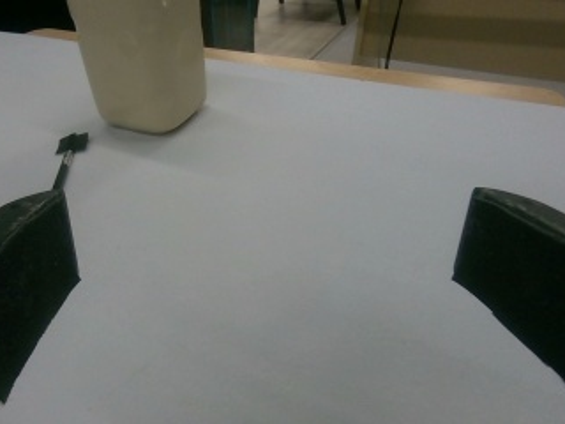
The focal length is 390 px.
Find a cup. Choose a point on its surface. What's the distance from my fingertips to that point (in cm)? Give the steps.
Where the fingertips would meet: at (268, 234), depth ≈ 11.2 cm
Cup: at (142, 60), depth ≈ 28.2 cm
Ahead = object depth - fingertip depth = 28.2 - 11.2 = 17.0 cm
Right of the fingertips ≈ -7.9 cm
Down from the fingertips ≈ -11.8 cm
Total distance = √(ahead² + right² + down²) = √(17.0² + (-7.9)² + (-11.8)²) = 22.2 cm
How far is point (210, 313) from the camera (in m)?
0.186
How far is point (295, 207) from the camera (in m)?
0.244
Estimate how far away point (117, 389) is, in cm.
15.9
